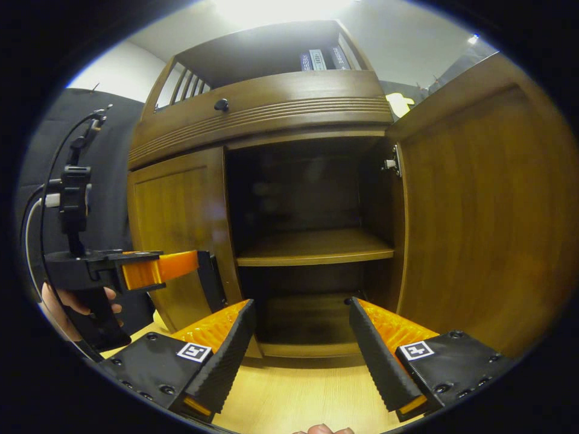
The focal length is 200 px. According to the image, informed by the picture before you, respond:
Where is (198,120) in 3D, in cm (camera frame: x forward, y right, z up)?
(28.9, -17.4, 20.5)

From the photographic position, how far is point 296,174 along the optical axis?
618 mm

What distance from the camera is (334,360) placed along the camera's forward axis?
0.381m

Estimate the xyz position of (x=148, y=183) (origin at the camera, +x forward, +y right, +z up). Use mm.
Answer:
(312, -292, 79)

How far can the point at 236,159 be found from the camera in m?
0.350

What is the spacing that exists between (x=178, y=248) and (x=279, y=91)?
36.8 cm

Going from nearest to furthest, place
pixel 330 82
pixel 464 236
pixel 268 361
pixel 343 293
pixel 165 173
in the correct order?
pixel 464 236
pixel 330 82
pixel 165 173
pixel 268 361
pixel 343 293

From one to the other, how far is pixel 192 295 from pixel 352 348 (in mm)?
384

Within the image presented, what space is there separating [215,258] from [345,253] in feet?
0.725

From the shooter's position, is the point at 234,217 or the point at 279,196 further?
the point at 279,196

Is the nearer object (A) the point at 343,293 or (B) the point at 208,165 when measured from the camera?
(B) the point at 208,165

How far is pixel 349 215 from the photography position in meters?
0.616

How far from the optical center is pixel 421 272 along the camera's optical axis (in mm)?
197

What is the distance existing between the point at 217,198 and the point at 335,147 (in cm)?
27.6

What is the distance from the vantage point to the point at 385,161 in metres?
0.260

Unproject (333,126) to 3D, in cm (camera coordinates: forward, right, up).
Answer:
(26.7, 6.6, 16.3)

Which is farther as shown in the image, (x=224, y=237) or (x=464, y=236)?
(x=224, y=237)

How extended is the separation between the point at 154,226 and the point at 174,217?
0.067m

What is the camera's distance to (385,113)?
0.801ft

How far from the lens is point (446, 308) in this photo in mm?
129

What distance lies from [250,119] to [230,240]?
231mm

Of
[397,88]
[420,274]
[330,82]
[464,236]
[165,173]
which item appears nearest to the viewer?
[464,236]

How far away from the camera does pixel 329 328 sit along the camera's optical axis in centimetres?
42.9
